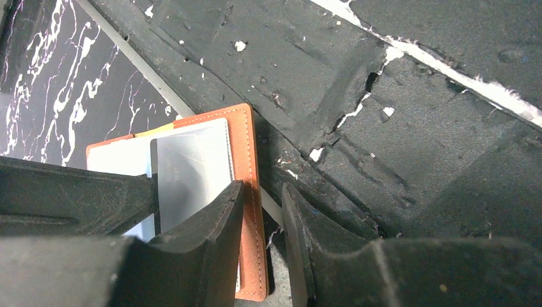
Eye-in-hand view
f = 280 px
What side-to-side motion aligns the claw with the brown leather cover seen at (238, 113)? Answer: 13 millimeters left
Report the distance the brown leather cover seen at (238, 113) lies ahead of the fingertips along the gripper's heading. Answer: 32 millimeters
